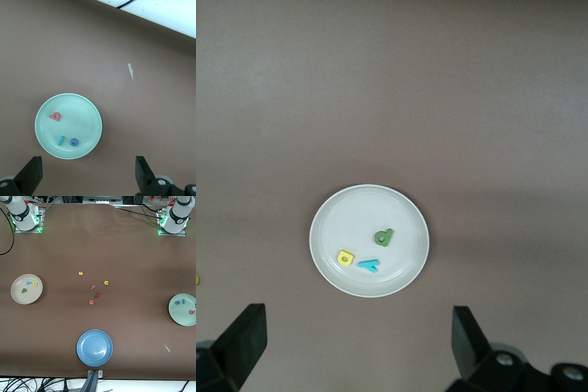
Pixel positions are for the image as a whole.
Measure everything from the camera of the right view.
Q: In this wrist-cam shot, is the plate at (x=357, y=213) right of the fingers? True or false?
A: false
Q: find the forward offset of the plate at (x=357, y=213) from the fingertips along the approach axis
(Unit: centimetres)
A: 37.1 centimetres more.
